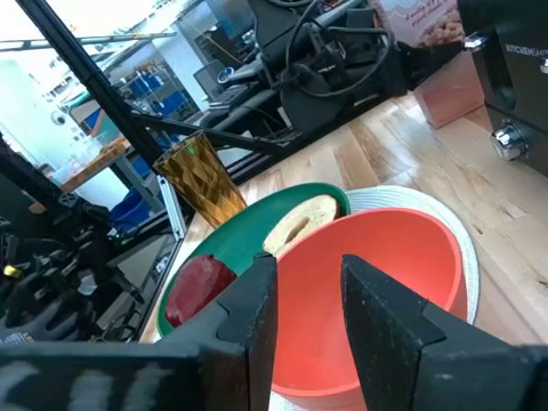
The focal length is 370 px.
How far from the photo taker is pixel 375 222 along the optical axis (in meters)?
0.276

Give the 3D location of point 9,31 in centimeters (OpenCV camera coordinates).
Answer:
(-260.9, -171.8, 368.5)

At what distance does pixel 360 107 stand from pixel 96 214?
631 millimetres

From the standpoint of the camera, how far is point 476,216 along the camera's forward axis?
324 millimetres

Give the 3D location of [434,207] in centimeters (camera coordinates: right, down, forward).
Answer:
(15.4, 0.2, 35.7)

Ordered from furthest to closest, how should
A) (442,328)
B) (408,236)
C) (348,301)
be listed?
(408,236)
(348,301)
(442,328)

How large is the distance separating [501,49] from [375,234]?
6.52 inches

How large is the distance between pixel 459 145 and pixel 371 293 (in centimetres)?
42.1

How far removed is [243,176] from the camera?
79.0 centimetres

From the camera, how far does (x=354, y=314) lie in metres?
0.091

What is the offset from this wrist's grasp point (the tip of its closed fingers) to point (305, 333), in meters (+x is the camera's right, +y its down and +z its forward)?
(0.012, 0.073, 0.160)

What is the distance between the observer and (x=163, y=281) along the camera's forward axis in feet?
1.999

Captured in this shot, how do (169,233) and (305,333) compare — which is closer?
(305,333)

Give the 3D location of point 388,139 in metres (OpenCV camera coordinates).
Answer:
(0.173, -0.099, 0.562)

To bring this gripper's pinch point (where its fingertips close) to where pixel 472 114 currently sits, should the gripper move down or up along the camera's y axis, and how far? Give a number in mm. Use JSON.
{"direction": "up", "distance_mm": 137}

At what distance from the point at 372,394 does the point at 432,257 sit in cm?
18.1

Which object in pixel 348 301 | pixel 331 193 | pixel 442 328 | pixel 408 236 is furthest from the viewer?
pixel 331 193

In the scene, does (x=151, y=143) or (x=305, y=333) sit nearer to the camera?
(x=305, y=333)

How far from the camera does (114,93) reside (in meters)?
0.722

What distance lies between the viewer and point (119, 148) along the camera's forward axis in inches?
96.55

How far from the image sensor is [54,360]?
0.116ft

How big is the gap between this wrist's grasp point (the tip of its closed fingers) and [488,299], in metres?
0.201

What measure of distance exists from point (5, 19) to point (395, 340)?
15.788ft

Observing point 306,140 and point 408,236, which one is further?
point 306,140

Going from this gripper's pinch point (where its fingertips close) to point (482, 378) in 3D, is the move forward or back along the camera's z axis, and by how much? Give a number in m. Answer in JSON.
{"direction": "back", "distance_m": 0.066}

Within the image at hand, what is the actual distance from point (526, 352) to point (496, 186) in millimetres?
355

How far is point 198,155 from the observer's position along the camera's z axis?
1.803 ft
